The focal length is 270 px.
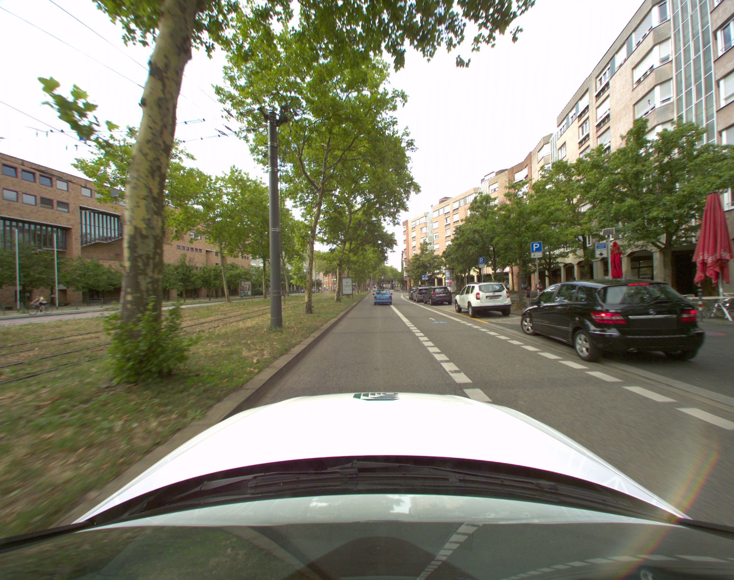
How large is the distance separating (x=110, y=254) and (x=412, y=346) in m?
68.3

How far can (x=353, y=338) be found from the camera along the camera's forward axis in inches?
329

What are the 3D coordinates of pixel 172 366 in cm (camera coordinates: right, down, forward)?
(-311, 120, 426)

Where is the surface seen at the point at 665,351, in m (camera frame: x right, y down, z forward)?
(5.71, 1.20, 5.34)

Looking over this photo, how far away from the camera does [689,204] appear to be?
11.3 m

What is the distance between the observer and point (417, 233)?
7620cm

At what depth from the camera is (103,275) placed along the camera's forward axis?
37104mm

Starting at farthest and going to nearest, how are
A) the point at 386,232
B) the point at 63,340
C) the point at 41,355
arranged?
the point at 386,232 → the point at 63,340 → the point at 41,355

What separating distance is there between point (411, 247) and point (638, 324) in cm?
7548

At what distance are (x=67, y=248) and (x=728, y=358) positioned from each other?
68.3 m

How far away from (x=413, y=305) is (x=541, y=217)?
11455 millimetres

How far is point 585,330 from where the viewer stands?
540 cm

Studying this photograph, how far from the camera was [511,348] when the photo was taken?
659 centimetres

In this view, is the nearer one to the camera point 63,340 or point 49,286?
point 63,340

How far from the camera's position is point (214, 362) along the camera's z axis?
15.6 ft

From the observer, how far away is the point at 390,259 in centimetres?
3681

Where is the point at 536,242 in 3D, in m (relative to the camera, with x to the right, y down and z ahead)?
(8.64, -2.37, 14.41)

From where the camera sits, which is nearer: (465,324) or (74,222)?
(465,324)

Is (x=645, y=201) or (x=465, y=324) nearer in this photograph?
(x=465, y=324)

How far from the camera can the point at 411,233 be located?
7893cm

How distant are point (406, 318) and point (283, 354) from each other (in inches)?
334

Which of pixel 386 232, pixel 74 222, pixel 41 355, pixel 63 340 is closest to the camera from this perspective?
pixel 41 355

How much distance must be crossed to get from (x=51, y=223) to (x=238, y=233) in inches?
1398
